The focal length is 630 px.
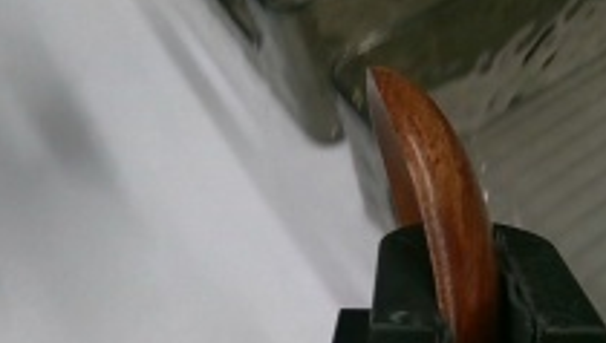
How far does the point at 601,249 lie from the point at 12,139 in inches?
10.34

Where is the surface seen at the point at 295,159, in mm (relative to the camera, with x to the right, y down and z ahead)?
(-2, -4, 270)

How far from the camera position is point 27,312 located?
256 mm

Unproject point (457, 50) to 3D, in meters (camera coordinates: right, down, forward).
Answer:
(0.056, -0.044, 0.226)

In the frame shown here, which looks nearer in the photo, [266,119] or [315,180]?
[315,180]

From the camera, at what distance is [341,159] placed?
0.265 meters

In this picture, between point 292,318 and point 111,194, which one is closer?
point 292,318

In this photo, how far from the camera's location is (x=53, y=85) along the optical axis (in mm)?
328

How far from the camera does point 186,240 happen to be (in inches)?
10.20

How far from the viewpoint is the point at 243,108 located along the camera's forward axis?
29.3 cm

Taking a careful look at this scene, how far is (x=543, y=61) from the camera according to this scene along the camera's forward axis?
0.253 m

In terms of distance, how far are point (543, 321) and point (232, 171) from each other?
8.49 inches

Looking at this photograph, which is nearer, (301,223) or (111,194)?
(301,223)

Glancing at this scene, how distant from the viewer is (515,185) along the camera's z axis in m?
0.240

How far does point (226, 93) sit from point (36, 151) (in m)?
0.089

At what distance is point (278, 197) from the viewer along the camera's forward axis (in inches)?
10.27

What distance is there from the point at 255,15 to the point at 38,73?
0.150 metres

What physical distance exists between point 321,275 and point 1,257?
0.135 meters

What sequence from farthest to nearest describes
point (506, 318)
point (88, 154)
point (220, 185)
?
point (88, 154) > point (220, 185) > point (506, 318)

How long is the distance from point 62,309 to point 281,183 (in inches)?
3.83

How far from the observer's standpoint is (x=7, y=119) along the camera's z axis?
0.321 m

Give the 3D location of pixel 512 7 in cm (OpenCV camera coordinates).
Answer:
(7.6, -6.0, 22.4)

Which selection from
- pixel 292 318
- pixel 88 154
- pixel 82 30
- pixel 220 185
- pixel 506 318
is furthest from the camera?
pixel 82 30
